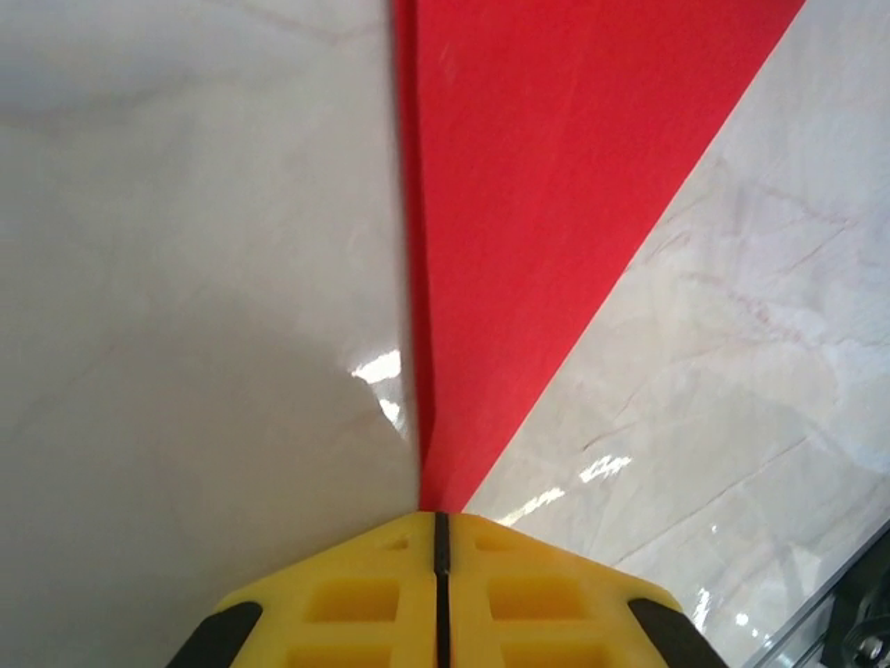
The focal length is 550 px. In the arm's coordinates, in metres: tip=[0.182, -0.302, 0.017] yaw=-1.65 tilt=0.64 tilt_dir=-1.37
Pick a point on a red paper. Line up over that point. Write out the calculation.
Red paper: at (561, 117)
Spot straight below the gripper: (433, 535)
Offset right in the picture ≈ 0.023 m
Offset up in the picture ≈ 0.068 m
Picture right, in the arm's axes = (cos(yaw), sin(yaw)) = (cos(-1.65), sin(-1.65)) = (-0.079, -0.997)
Picture up, in the arm's axes = (-sin(yaw), cos(yaw)) = (0.997, -0.079)
Move = offset right · picture right + offset up · picture up = 0.023 · (-0.079, -0.997) + 0.068 · (0.997, -0.079) = (0.066, -0.028) m
Goal = tip + move = (0.182, -0.302) + (0.066, -0.028) = (0.248, -0.330) m
Distance to move = √(0.066² + (-0.028)²) = 0.072 m
Lined up to begin with (within 0.02 m)? 0.072 ≥ 0.02, so no
